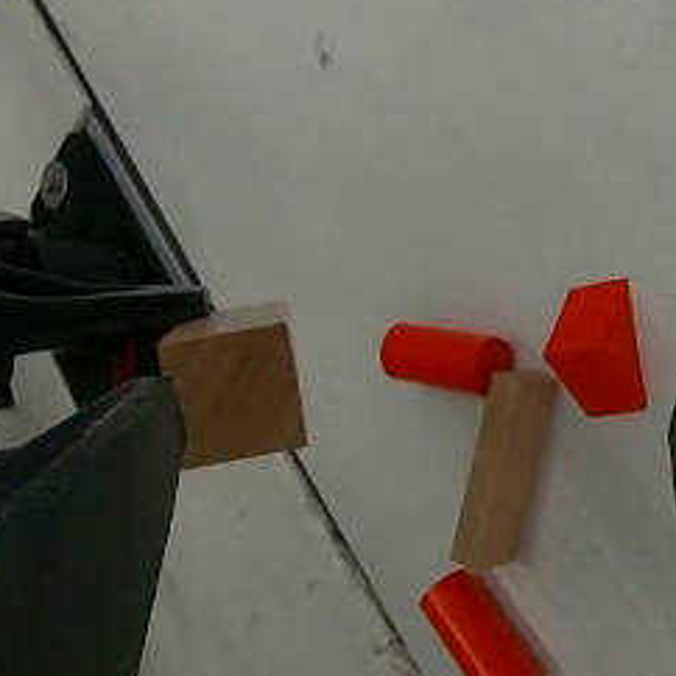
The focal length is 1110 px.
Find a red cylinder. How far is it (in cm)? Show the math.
Pixel: (490, 646)
Endpoints: (452, 659), (510, 620)
Size in pixels = sqrt((510 - 452)^2 + (659 - 620)^2) = 70 px
True size: about 2.6 cm
Distance = focal length * true size / size in pixels = 1110 * 2.6 / 70 = 41.2 cm
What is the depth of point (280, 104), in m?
0.526
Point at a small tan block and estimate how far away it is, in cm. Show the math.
Pixel: (520, 400)
Endpoints: (483, 569), (527, 372)
Size in pixels = sqrt((527 - 483)^2 + (569 - 372)^2) = 202 px
True size: about 7.7 cm
Distance = focal length * true size / size in pixels = 1110 * 7.7 / 202 = 42.3 cm
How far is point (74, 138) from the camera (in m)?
0.638
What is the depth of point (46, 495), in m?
0.100
